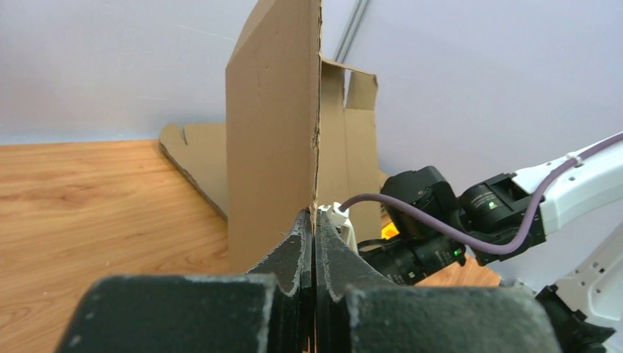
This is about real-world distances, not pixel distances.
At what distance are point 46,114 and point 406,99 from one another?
78.8 centimetres

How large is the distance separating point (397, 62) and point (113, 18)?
2.182 ft

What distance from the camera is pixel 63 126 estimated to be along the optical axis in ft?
1.800

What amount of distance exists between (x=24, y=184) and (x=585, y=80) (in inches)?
39.39

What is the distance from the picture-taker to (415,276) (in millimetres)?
352

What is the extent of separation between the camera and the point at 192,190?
57.4cm

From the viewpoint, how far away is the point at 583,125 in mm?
656

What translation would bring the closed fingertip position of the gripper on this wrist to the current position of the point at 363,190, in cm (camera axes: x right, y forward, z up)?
(7.4, 35.5, 0.1)

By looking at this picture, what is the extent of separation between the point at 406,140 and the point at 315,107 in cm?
80.4

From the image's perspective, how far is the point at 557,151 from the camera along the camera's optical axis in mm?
689

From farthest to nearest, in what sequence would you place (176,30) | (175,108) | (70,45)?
(175,108), (176,30), (70,45)

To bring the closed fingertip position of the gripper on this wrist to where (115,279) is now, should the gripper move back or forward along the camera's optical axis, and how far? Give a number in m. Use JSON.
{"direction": "back", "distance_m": 0.115}

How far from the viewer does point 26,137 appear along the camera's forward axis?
0.518 metres

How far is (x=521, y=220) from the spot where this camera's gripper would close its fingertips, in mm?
267

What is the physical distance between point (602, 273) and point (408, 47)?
0.663 metres

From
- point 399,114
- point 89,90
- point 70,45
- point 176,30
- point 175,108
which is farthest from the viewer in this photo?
point 399,114

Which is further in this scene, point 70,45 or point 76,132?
point 76,132

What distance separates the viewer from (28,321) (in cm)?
30.1

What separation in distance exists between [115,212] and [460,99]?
77.3cm

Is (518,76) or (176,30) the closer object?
(176,30)

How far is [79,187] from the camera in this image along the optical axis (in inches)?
18.63

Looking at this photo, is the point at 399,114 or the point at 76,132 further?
the point at 399,114

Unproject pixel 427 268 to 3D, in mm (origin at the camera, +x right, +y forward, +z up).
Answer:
(121, 350, -98)

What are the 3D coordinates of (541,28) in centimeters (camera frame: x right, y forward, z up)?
(48.0, 67.4, 32.4)

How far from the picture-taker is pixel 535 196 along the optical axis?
12.61 inches

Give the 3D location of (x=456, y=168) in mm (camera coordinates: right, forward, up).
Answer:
(361, 822, 28)

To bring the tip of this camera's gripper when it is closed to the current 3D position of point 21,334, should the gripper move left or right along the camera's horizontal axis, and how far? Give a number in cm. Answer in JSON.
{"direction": "left", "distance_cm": 27.1}
